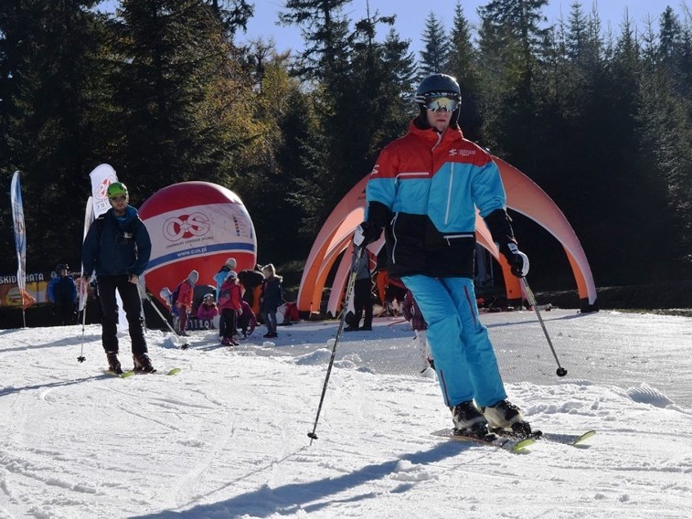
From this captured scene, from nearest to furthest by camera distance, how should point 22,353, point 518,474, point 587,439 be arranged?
point 518,474
point 587,439
point 22,353

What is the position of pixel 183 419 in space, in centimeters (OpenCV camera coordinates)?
(-108, 106, 621)

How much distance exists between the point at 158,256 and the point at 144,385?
45.1 feet

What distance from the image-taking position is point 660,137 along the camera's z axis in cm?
3478

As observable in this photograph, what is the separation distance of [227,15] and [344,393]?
48760mm

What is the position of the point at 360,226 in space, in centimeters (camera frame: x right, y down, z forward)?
(8, -18, 508)

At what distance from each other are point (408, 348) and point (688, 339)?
345 cm

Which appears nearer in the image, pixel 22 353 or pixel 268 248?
pixel 22 353

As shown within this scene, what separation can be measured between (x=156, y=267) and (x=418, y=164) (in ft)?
56.4

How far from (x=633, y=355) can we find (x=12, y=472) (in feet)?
22.9

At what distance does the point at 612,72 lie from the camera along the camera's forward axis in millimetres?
36339

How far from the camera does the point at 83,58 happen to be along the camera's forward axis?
37411mm

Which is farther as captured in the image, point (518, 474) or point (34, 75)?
point (34, 75)

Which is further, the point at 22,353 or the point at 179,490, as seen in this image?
the point at 22,353

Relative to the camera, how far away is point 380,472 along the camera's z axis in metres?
4.28

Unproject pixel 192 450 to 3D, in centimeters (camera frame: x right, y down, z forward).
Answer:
(-83, 103, 506)

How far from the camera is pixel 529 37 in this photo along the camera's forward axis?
185 ft

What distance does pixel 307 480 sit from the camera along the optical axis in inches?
165

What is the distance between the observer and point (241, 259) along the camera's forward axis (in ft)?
72.0

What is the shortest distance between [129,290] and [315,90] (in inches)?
1564

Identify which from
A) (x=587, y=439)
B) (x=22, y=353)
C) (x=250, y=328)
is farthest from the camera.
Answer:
(x=250, y=328)

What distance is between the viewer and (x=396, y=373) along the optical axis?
929 cm

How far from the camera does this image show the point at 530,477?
13.3ft
